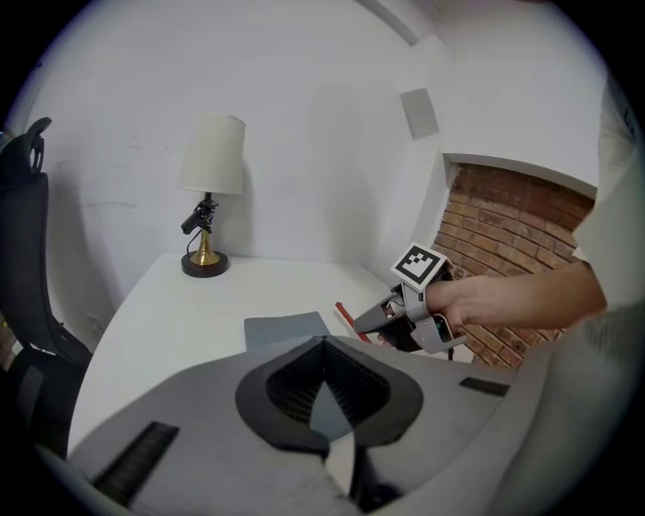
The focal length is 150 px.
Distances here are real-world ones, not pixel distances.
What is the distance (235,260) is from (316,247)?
12.39 inches

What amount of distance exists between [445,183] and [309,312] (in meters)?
0.910

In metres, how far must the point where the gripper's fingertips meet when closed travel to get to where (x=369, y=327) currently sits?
0.159

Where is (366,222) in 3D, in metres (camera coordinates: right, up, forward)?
(0.202, 0.163, 0.693)

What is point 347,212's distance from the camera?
2.048 feet

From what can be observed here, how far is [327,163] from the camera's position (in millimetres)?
505

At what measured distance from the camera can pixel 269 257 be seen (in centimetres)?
54.8

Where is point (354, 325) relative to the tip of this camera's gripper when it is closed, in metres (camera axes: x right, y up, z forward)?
(0.048, -0.071, 0.151)

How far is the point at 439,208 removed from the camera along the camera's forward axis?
0.678 metres

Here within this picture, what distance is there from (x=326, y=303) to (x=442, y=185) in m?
0.825

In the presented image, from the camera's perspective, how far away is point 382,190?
66.7 cm

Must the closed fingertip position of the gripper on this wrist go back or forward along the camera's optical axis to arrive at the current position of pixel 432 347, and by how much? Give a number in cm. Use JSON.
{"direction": "forward", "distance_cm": 5.5}

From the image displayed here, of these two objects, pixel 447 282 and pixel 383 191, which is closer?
pixel 447 282

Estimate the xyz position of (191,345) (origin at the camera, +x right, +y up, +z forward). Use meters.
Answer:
(-0.205, -0.139, 0.173)

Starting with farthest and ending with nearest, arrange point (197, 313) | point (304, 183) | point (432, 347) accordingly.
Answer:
point (304, 183) > point (197, 313) > point (432, 347)

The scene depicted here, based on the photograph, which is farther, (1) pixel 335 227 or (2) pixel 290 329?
(1) pixel 335 227

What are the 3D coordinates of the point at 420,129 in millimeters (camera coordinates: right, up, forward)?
(492, 645, 554)

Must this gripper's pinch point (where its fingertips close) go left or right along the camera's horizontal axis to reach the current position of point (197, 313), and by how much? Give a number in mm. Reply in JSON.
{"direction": "left", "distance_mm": 248}

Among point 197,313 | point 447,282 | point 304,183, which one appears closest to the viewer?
point 447,282

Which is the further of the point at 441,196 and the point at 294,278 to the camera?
the point at 441,196

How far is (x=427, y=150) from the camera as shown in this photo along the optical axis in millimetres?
564

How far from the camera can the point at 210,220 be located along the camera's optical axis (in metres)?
0.340

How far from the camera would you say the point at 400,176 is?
0.681m

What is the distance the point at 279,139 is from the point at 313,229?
0.339m

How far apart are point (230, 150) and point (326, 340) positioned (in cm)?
38.9

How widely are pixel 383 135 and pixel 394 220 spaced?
1.349 ft

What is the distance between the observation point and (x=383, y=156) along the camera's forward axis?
23.41 inches
